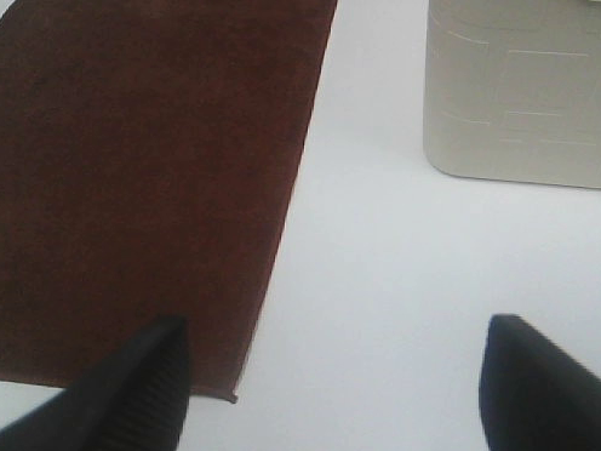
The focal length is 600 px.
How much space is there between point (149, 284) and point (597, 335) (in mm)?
299

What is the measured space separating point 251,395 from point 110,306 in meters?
0.117

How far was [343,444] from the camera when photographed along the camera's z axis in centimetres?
35.4

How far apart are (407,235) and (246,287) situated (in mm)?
122

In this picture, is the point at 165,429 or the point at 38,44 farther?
the point at 38,44

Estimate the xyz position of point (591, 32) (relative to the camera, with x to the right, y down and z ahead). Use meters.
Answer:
(0.165, -0.109, 0.334)

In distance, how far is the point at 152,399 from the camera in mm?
100

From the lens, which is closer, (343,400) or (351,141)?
(343,400)

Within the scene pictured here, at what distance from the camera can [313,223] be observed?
0.450 meters

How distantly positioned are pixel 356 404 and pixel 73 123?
1.116 ft

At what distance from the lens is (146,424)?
98mm

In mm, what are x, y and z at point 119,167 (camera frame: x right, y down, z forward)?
(-144, -46, 494)

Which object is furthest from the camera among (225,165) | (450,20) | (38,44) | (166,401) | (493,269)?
(38,44)

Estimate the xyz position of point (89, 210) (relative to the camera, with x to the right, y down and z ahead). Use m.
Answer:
(-0.159, -0.012, 0.470)

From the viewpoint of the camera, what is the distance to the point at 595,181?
441 millimetres

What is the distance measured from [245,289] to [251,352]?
47 mm

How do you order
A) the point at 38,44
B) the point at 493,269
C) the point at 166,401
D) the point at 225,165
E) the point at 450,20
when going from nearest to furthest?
the point at 166,401 → the point at 450,20 → the point at 493,269 → the point at 225,165 → the point at 38,44

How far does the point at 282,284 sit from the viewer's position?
1.376ft

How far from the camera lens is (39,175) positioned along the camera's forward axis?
494 millimetres

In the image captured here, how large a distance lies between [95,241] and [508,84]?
0.307 m

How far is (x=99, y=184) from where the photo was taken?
485 mm

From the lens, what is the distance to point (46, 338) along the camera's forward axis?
0.407m

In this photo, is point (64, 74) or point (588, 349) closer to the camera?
point (588, 349)
